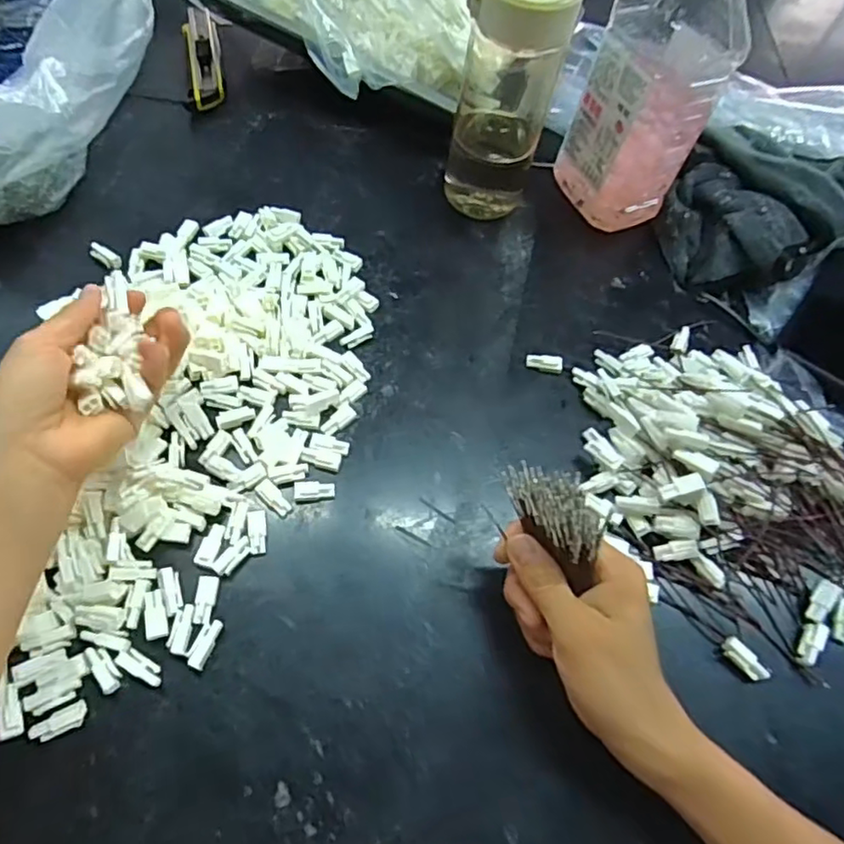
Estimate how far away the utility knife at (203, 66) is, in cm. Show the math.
Edges: (195, 6), (209, 111)
Real size across the line of sight ≈ 10.1 cm
Apparent size = √((209 − 195)² + (111 − 6)²) = 106 px
Focal length ≈ 620 px
Distance = focal length × real size ÷ apparent size = 620 × 10.1 ÷ 106 = 59.1 cm
